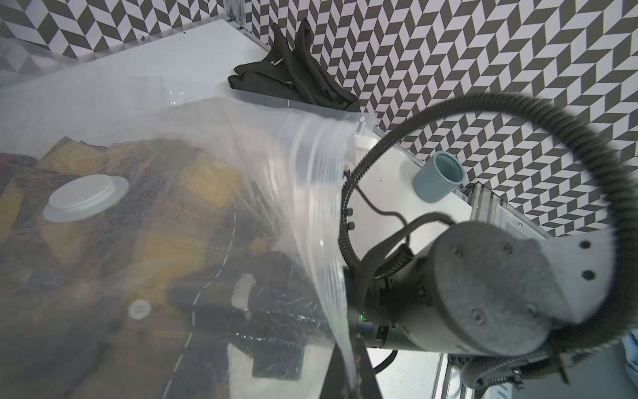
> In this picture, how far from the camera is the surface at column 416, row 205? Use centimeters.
46.0 cm.
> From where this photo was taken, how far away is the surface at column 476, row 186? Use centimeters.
Around 54.5 cm.
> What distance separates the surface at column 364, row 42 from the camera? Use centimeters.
47.9 cm.
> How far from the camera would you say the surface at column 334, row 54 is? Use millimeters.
It's roughly 523 mm from the lens.
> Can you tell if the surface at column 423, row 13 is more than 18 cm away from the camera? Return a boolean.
true
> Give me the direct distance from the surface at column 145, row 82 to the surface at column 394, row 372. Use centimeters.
Best guess: 60.8 cm.
